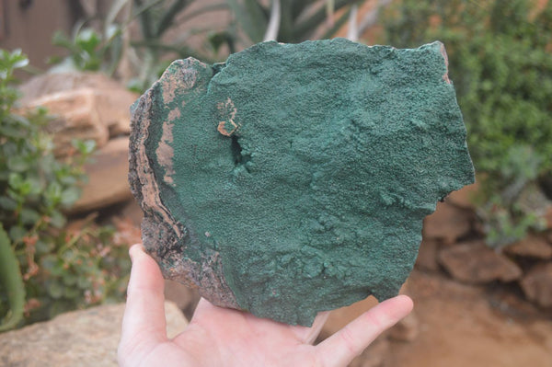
What depth does the camera see the malachite specimen at? (in millimetres) No need to be exact. Digits only.
363
Estimate the real-world distance between the spot at (423, 91) and the malachite specimen seen at (295, 171). (in millimetres) No need to be exact. Digits only.
84
What's the camera-distance offset of the spot at (46, 178) beyond the spot at (423, 91)? (in millimetres) No need to be exact. Digits only.
199
Where along the depth axis is the spot at (243, 297), counting from the camera? (in millimetres) No need to be exact. Digits only.
382
Find the distance between the spot at (353, 179) and the camera. (in millimetres) No need to be exact. Digits only.
358
